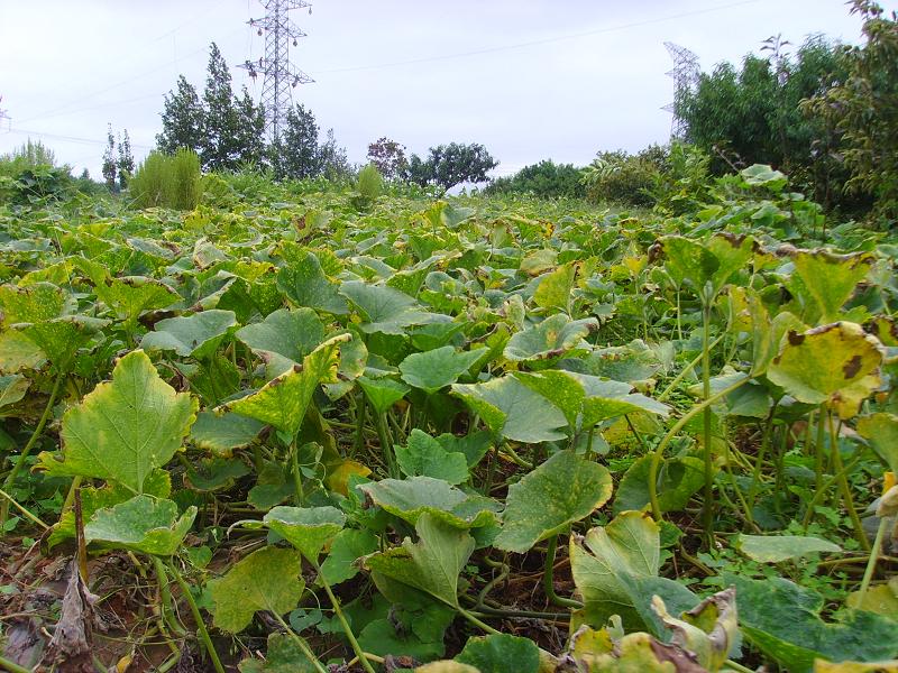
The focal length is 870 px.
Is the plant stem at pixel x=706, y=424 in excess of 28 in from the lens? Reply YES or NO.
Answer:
YES
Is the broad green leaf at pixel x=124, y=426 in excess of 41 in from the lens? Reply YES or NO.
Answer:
YES
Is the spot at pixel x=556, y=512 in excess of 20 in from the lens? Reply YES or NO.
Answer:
YES
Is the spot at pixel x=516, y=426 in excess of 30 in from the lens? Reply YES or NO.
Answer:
YES
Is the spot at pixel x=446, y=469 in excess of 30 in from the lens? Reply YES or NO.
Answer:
YES
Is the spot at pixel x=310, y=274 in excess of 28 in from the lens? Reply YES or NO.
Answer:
YES
